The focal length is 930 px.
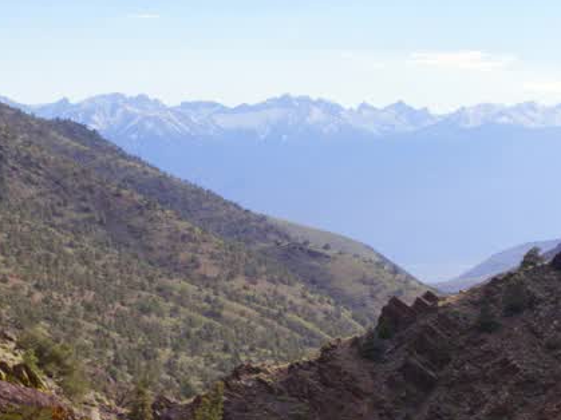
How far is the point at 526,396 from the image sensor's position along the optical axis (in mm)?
77833

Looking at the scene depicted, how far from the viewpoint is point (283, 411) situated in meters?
78.0

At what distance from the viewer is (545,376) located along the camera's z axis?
79296 millimetres

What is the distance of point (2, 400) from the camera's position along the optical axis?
20.3 metres

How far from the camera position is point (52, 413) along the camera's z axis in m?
20.6

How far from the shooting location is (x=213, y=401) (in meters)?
66.4

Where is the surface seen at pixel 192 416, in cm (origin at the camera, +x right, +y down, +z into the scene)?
(-675, 1560, 6880)

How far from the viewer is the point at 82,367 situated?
59537 millimetres

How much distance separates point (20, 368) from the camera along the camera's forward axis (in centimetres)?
2807

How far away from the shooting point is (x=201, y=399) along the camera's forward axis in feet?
224
